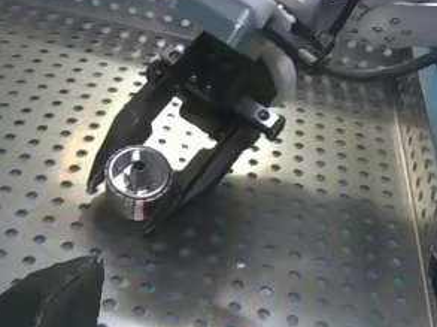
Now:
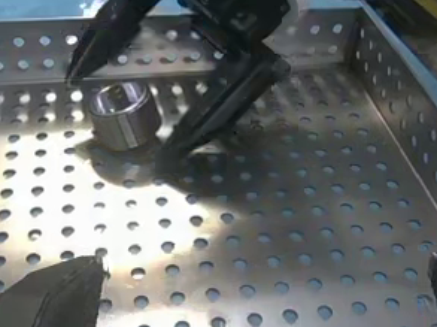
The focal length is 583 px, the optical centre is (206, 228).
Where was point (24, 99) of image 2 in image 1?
[142, 39]
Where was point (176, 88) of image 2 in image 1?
hidden
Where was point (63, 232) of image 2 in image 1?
hidden
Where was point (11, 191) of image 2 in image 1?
[115, 91]
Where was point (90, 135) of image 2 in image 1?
hidden
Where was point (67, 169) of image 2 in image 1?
hidden
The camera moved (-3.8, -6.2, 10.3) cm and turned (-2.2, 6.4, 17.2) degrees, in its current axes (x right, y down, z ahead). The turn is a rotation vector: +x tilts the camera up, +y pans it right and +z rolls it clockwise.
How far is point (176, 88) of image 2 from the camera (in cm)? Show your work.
Match in image 1: hidden, so can't triangulate
Depth by eye ≈ 34.5 cm
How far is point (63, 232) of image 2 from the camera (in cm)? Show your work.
Match in image 1: hidden, so can't triangulate
Depth by eye ≈ 26.6 cm
